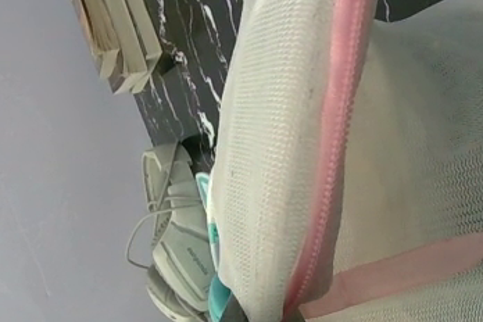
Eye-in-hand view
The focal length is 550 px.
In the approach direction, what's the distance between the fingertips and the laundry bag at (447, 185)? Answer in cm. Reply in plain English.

The fingertips would draw level with the laundry bag at (447, 185) after a forward move of 2.5 cm.

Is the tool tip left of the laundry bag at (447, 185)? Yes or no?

Yes.

